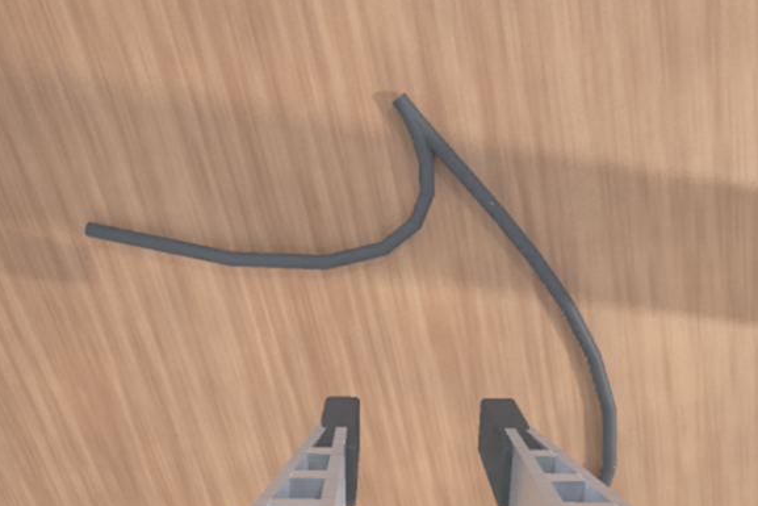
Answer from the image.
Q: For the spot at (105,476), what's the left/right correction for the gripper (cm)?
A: 13.4 left
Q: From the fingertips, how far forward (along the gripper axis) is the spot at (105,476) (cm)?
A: 9.6
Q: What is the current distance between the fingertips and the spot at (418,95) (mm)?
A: 121
